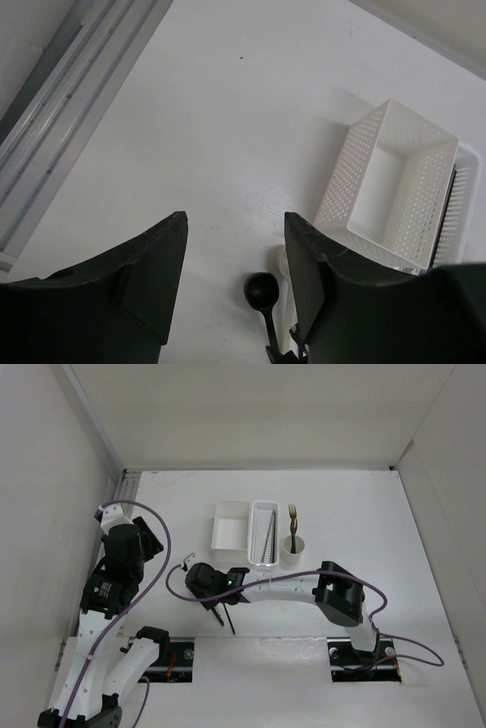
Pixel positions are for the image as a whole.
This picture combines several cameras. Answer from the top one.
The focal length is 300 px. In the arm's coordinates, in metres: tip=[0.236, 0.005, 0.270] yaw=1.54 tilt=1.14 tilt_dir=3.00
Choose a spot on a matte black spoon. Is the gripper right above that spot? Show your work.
Matte black spoon: pixel (262, 290)
Going straight down, the gripper lands at: (195, 244)
Offset right in the image ≈ 0.087 m
Offset up in the image ≈ -0.059 m
Image right, in the arm's axes = (cos(yaw), sin(yaw)) = (cos(1.54), sin(1.54)) = (0.031, 1.000)
Image up, in the arm's axes = (-sin(yaw), cos(yaw)) = (-1.000, 0.031)
Move = offset right × image right + offset up × image up = 0.087 × (0.031, 1.000) + (-0.059) × (-1.000, 0.031) = (0.062, 0.085) m
New position = tip + move = (0.236, 0.005) + (0.062, 0.085) = (0.298, 0.090) m
Length of the move = √(0.062² + 0.085²) = 0.105 m
Lined up (within 0.02 m)? 0.105 ≥ 0.02, so no
